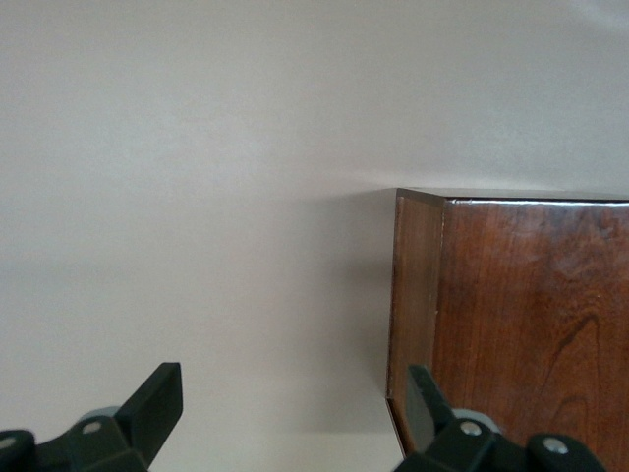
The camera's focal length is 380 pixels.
Please say distance from gripper finger tip until the box near (521, 315).
11.9 inches.
